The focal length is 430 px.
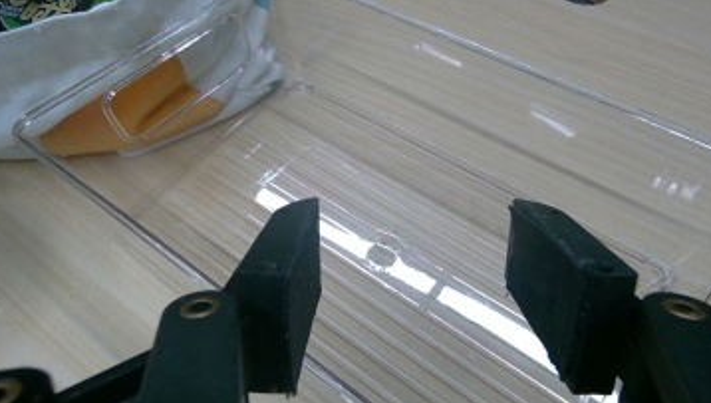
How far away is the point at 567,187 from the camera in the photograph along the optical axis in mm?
243

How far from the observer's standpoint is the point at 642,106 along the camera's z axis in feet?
0.92

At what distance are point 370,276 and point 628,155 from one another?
177 mm

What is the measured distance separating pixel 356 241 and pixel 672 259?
0.541 ft

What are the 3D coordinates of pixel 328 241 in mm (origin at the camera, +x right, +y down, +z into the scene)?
(-14, 21, 228)

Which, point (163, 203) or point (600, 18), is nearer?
point (163, 203)

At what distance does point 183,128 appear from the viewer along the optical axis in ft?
0.86

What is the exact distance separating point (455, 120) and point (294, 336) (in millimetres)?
226

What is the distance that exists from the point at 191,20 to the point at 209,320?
0.19 meters

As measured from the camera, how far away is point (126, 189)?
252mm

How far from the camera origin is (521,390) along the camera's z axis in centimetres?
18.1

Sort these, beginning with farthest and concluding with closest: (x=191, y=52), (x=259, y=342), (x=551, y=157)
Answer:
(x=551, y=157) > (x=191, y=52) > (x=259, y=342)

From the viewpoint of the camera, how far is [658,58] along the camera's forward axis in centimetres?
30.8

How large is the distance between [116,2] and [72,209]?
12.3 centimetres

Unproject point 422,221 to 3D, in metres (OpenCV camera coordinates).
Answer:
(0.036, 0.011, 0.233)

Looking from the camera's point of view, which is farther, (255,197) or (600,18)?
(600,18)

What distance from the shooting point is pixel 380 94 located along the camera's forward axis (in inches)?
11.48

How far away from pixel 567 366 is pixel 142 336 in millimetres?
190

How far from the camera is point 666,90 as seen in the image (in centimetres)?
28.7

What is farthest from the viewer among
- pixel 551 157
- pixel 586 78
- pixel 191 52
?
pixel 586 78

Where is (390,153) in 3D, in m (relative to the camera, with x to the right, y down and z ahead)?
(0.021, -0.029, 0.262)

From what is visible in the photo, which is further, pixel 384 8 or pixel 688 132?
pixel 384 8

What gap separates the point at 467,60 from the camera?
1.020ft
